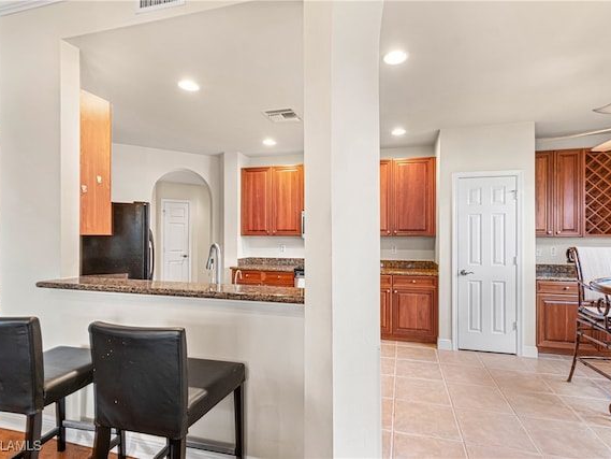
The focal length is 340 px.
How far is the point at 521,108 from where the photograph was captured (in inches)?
127

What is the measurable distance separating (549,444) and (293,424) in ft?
5.54

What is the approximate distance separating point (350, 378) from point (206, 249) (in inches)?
254

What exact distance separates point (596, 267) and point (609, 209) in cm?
160

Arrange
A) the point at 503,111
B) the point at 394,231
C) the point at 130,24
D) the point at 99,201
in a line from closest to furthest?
the point at 130,24, the point at 99,201, the point at 503,111, the point at 394,231

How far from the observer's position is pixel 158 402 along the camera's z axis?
51.1 inches

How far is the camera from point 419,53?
7.45 feet

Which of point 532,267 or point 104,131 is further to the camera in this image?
point 532,267

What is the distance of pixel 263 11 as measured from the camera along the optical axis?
72.6 inches

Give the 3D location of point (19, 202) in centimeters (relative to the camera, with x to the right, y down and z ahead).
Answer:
(-182, -17, 217)

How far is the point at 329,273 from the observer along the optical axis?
4.37 ft

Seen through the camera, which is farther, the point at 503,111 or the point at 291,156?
the point at 291,156

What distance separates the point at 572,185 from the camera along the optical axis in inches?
155

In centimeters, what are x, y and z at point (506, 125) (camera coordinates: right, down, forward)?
(226, -117, 372)

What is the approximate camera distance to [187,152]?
5.26 metres

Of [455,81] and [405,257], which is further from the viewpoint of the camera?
[405,257]

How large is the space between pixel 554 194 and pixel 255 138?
12.4 feet

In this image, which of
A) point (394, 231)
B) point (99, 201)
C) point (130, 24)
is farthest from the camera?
point (394, 231)

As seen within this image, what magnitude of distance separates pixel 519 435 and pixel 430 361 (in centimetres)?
132

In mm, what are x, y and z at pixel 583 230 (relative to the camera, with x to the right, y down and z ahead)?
(3301, 12, 3912)

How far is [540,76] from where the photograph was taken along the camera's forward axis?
258cm

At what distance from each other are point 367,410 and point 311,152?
1.12 m

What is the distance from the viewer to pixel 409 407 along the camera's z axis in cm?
257
